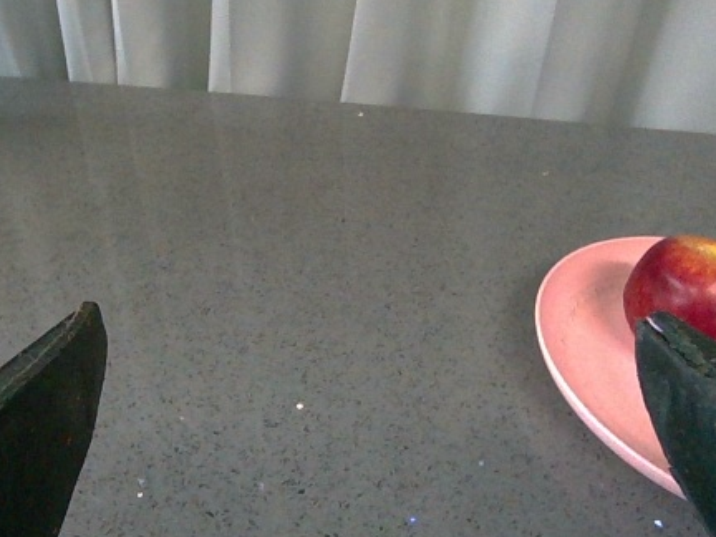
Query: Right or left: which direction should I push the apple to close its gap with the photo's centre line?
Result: Left
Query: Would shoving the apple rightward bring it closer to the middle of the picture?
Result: No
